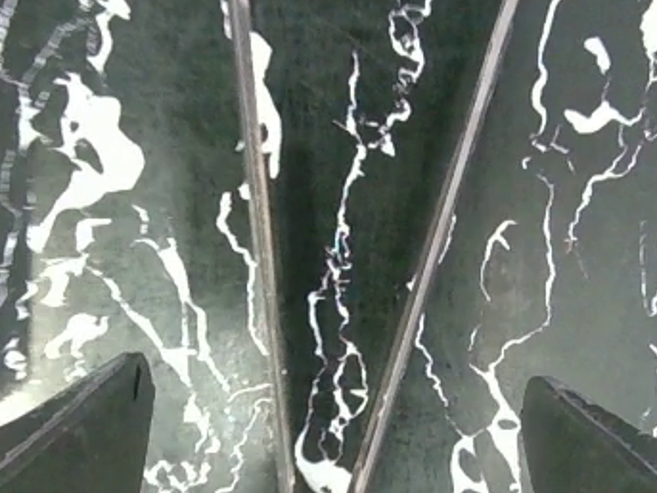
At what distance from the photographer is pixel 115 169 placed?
9.90 inches

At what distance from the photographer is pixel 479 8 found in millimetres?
244

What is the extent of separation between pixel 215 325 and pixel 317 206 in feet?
0.176

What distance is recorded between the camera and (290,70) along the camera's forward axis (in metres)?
0.247

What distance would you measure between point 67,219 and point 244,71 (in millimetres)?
77

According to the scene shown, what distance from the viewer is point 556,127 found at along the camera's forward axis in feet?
0.813

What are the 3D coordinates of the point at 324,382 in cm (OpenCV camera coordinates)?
(-0.1, 4.7, 25.9)

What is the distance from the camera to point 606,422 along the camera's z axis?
0.111 metres

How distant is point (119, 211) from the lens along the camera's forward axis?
25.3cm

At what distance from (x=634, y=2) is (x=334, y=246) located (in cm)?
12.4

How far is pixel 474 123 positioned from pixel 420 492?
13.0 cm

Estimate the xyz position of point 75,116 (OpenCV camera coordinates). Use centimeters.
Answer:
(-8.3, -4.2, 25.0)

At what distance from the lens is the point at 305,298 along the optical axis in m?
0.256

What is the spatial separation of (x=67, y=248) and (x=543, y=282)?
161 millimetres

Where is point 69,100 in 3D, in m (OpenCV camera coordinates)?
(-0.085, -0.047, 0.249)

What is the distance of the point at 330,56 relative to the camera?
9.69 inches

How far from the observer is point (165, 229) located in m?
0.254

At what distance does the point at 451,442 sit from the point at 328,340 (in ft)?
0.186
